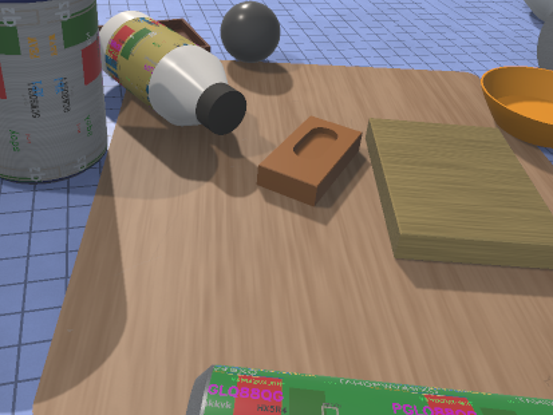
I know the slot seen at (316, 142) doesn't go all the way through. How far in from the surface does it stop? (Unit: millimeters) 5
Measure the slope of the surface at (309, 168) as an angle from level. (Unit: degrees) 0
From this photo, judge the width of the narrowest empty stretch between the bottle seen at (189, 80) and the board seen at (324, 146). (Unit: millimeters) 31
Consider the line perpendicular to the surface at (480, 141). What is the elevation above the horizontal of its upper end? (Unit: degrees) 90
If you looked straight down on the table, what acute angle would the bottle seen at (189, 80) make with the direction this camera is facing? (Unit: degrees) 45
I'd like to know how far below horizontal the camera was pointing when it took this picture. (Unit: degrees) 38
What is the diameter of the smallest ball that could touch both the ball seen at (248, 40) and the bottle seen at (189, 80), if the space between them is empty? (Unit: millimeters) 49
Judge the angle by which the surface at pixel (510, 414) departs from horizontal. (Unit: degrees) 23
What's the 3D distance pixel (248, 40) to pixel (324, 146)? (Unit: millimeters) 134
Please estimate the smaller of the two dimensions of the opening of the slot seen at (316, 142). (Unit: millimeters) 19
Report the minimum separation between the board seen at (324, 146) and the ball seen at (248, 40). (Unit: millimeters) 98
